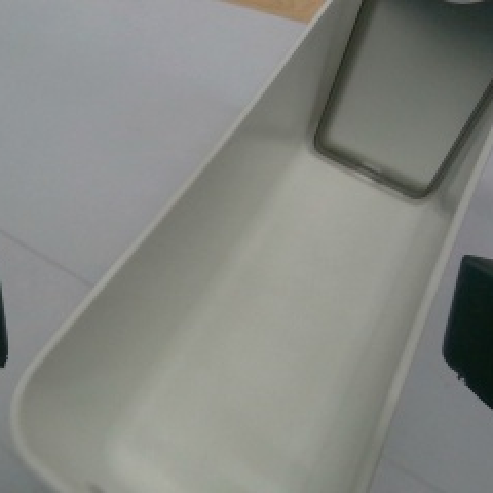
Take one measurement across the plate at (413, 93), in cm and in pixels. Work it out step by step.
Real span: about 7.8 cm
Opposite edges: (352, 37), (485, 102)
Span in the image = sqrt((485 - 352)^2 + (102 - 37)^2) = 148 px
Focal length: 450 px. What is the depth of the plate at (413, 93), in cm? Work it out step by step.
Distance from the camera = focal length * real span / span in the image = 450 * 7.8 / 148 = 23.7 cm
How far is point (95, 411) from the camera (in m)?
0.20
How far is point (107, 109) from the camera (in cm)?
34.9
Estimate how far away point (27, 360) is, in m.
0.24
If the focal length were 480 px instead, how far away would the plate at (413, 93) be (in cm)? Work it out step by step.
Distance from the camera = focal length * real span / span in the image = 480 * 7.8 / 148 = 25.3 cm
